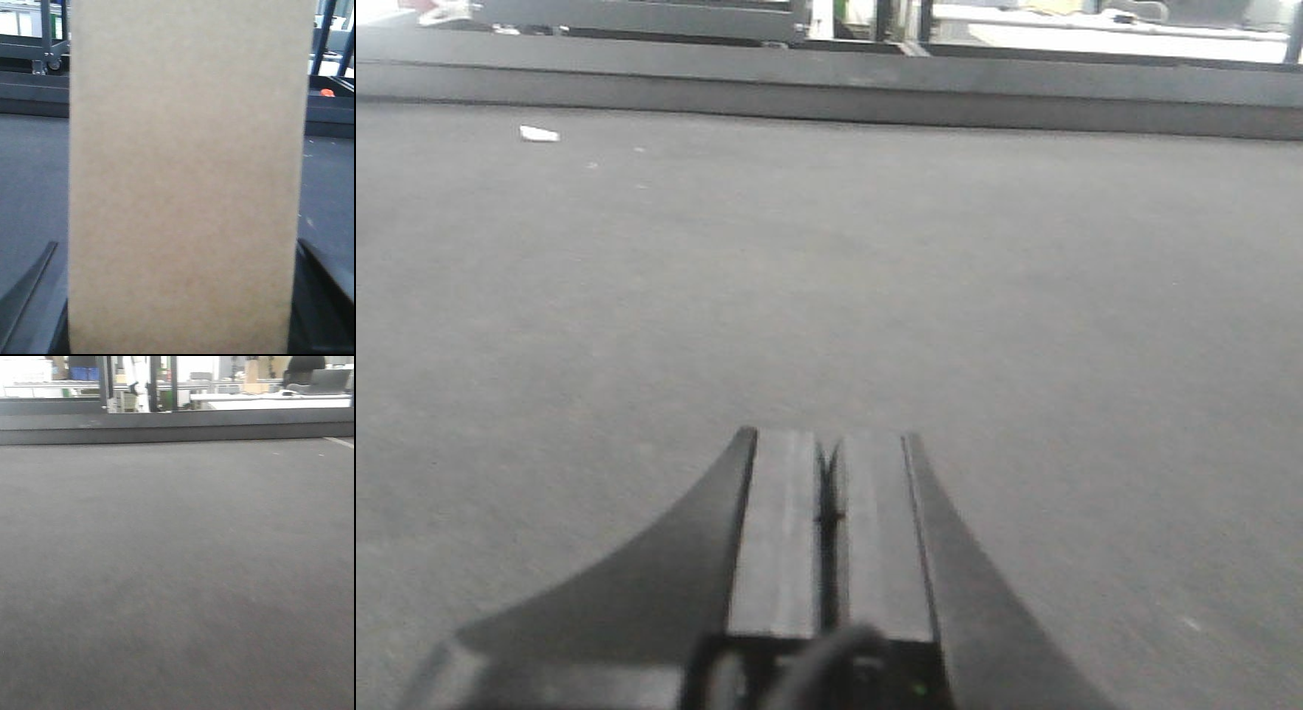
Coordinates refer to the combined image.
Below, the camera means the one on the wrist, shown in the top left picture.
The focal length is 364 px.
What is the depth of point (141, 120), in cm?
7.4
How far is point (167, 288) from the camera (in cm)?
8.4
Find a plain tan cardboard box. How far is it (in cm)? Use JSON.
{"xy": [186, 178], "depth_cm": 7.6}
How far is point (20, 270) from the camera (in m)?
0.46
